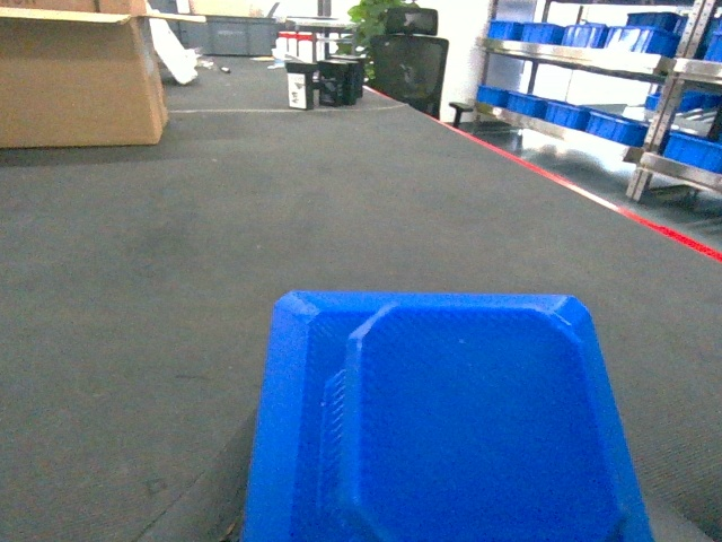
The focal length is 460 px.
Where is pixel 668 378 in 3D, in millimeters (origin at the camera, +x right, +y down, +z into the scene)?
(279, 90, 426)

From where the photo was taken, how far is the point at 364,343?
0.064 meters

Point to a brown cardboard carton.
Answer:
[72,80]

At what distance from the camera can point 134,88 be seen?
3.065 feet

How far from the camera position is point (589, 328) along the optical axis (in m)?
0.066

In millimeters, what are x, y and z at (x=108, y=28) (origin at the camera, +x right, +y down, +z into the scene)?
(-499, -486, 870)

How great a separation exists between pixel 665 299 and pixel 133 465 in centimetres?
58.4

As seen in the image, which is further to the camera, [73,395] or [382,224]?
[382,224]

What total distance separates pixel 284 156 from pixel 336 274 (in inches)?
20.39

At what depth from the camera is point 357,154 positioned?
102.9cm

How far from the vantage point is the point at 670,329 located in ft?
1.630

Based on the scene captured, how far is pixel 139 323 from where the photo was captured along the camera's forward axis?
0.458 metres

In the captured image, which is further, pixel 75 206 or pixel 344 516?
pixel 75 206

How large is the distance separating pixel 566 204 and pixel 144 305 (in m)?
0.708

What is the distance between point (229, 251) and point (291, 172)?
34.4 centimetres

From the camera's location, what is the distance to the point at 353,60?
4.943ft

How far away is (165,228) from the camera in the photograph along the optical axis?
0.651 metres

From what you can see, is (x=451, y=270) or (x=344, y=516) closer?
(x=344, y=516)
